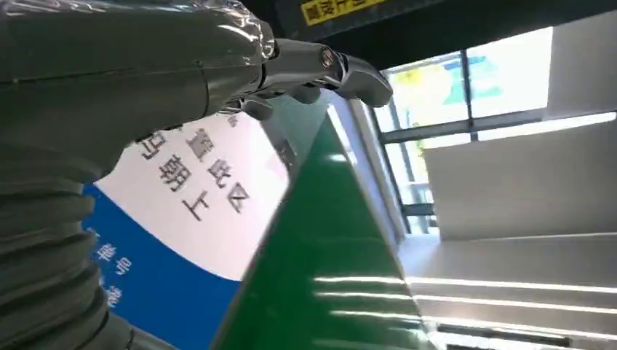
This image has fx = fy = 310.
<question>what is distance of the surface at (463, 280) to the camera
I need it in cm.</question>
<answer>177.2</answer>
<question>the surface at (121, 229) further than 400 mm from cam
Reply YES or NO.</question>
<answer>NO</answer>
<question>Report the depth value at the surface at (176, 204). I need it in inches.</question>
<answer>11.5</answer>
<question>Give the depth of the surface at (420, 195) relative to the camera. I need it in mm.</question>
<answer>2199</answer>
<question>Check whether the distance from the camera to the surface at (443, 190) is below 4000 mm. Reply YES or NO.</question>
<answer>YES</answer>
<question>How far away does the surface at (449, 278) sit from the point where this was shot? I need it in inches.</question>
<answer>71.1</answer>
